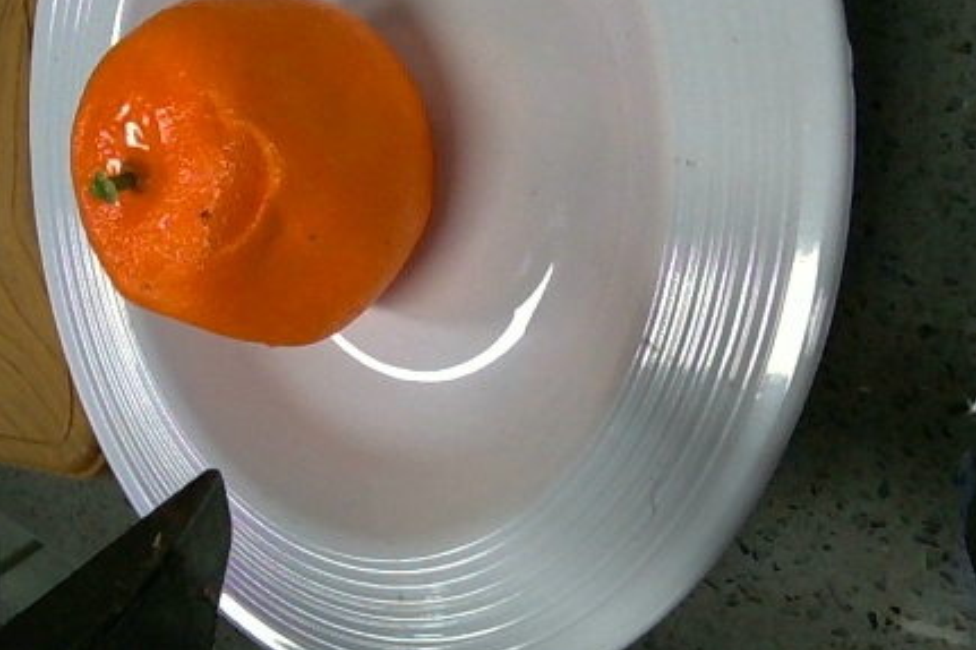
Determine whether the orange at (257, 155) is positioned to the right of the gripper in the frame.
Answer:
no
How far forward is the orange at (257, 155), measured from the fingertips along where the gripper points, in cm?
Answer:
around 7.3 cm
